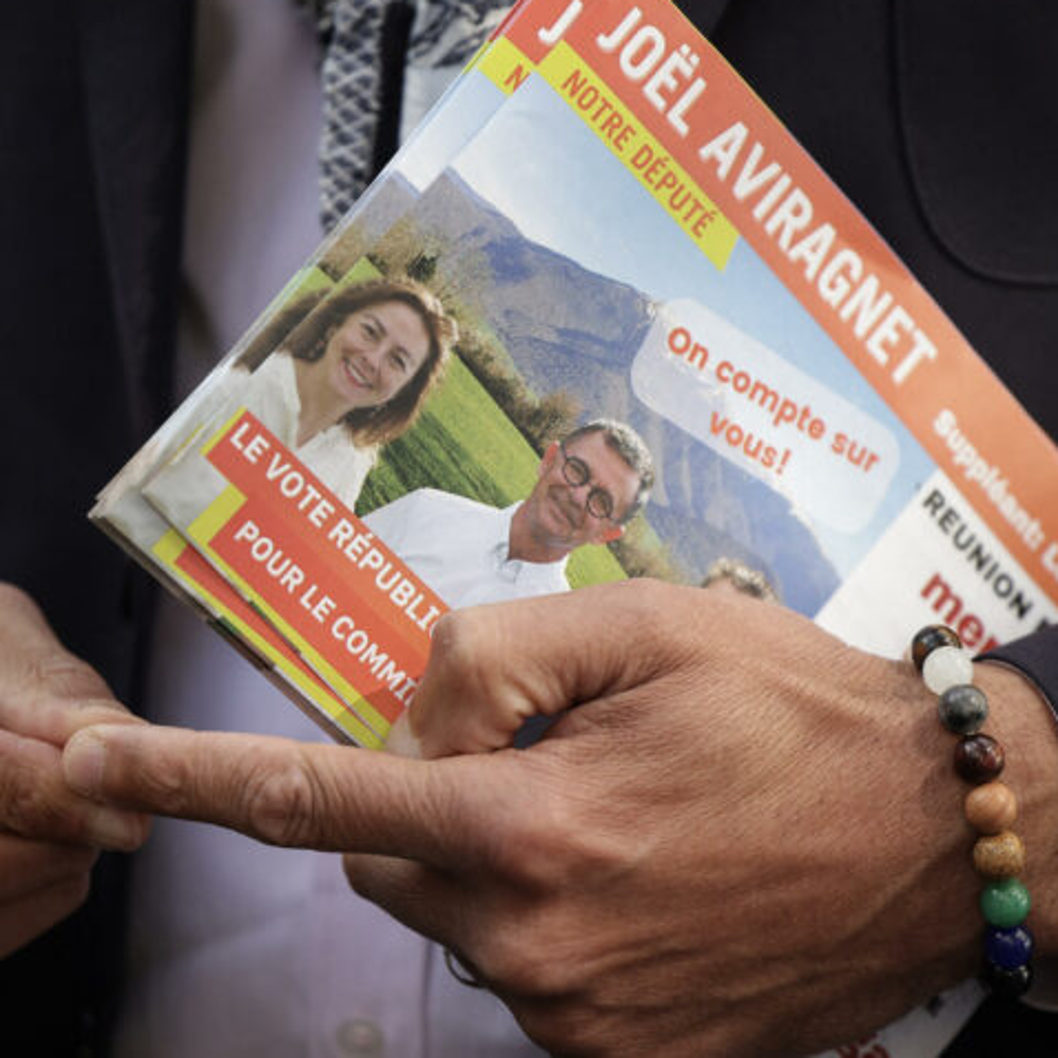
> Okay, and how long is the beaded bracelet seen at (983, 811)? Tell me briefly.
That's around 2.8 in.
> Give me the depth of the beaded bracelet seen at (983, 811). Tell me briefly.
Close to 12.5 in.
